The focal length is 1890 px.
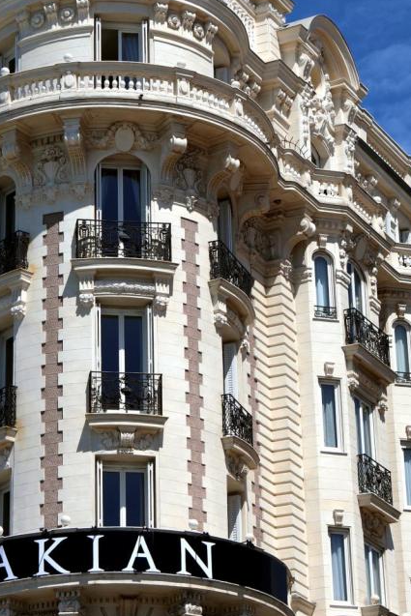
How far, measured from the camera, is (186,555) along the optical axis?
4659 cm

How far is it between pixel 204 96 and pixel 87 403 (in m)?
9.70

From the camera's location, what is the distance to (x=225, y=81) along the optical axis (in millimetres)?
54745

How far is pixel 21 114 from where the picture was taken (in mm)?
50692

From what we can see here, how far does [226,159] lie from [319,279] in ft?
22.9

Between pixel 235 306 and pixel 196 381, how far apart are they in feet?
11.2

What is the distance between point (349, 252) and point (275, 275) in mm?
3373

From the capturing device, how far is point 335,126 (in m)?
61.5

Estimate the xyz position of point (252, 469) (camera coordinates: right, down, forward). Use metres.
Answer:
(1.27, 4.35, 51.69)

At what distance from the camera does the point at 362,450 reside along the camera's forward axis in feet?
187

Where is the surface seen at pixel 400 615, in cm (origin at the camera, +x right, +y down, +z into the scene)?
(569, 896, 5643)

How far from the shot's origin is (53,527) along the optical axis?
46945 mm

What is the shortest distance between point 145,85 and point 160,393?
8.63 metres

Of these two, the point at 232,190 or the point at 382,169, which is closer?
the point at 232,190

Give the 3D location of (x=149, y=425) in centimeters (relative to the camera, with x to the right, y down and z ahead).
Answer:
(-142, 295, 4809)

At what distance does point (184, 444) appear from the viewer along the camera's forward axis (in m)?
48.6

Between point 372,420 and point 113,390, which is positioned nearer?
point 113,390

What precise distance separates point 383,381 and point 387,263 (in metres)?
4.27

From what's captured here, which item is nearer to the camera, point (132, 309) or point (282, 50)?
point (132, 309)

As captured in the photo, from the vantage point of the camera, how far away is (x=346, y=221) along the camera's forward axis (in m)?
57.8

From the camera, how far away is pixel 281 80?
5848 cm
